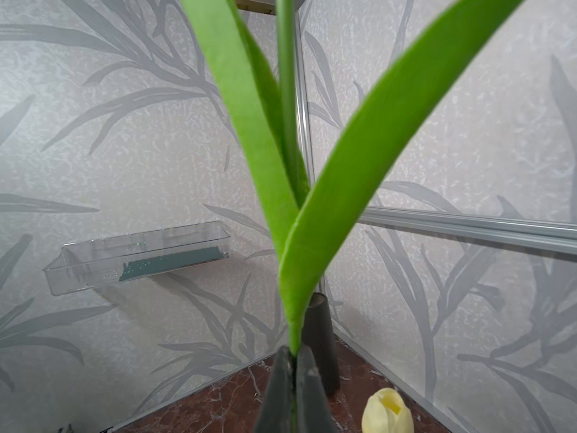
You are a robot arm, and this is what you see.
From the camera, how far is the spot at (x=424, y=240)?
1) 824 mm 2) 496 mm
2
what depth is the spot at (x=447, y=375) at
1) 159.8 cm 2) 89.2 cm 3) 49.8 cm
3
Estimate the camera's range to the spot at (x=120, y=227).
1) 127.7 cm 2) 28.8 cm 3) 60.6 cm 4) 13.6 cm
3
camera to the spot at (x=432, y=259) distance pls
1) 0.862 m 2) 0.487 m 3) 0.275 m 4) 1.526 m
2
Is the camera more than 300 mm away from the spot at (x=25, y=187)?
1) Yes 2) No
1
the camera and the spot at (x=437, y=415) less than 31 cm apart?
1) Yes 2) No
2
